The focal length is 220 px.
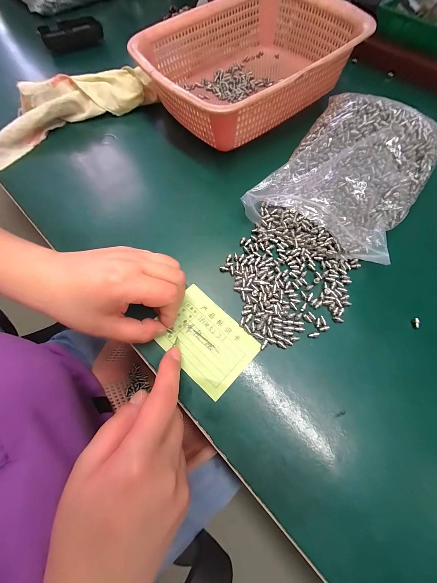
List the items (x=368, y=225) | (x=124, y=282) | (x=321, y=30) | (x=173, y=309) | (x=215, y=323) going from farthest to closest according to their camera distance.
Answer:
(x=321, y=30), (x=368, y=225), (x=215, y=323), (x=173, y=309), (x=124, y=282)

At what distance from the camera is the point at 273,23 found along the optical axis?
38.0 cm

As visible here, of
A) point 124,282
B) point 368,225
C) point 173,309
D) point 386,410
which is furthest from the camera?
point 386,410

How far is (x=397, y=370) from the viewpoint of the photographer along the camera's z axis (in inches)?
33.56

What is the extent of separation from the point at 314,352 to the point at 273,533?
70.9 cm

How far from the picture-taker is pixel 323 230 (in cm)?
25.1

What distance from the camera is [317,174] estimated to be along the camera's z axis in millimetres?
271

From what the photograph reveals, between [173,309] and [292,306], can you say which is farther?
[292,306]

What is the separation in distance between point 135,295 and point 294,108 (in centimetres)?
35.2

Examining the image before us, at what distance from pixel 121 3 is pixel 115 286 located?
2.692ft

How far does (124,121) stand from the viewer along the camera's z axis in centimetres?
36.2

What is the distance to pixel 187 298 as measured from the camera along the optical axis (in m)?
0.231

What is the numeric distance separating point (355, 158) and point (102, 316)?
32.0 centimetres

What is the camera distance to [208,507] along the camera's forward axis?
0.330 meters

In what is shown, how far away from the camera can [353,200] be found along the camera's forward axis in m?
0.255

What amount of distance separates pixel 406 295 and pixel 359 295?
0.169m

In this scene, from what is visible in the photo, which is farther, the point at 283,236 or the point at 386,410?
the point at 386,410

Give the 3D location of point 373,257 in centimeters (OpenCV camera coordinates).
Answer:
(16.6, -3.6, 23.4)

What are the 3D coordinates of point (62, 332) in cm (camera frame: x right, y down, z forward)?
(-29.0, 7.6, 42.4)

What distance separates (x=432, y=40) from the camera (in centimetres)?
36.1

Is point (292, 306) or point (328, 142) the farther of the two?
point (328, 142)

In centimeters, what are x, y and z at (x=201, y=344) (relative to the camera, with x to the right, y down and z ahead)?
(-1.6, 5.1, 21.2)

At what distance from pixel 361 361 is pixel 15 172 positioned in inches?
46.67
